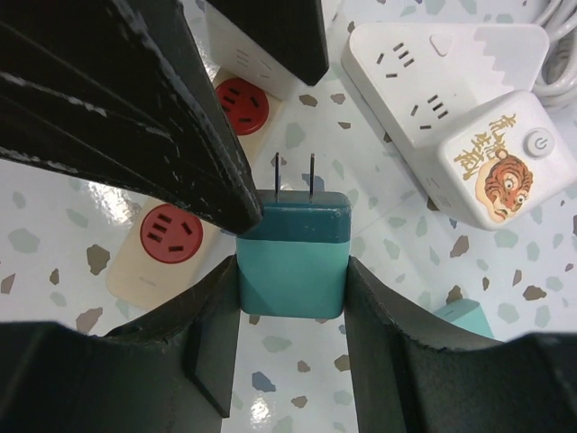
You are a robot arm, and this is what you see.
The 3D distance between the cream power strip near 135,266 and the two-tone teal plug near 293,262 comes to 130 millimetres.
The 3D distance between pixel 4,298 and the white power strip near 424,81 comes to 310 millimetres.
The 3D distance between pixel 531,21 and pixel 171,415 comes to 374 millimetres.
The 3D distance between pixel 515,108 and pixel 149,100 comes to 174 millimetres.
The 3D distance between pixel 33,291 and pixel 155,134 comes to 214 millimetres.
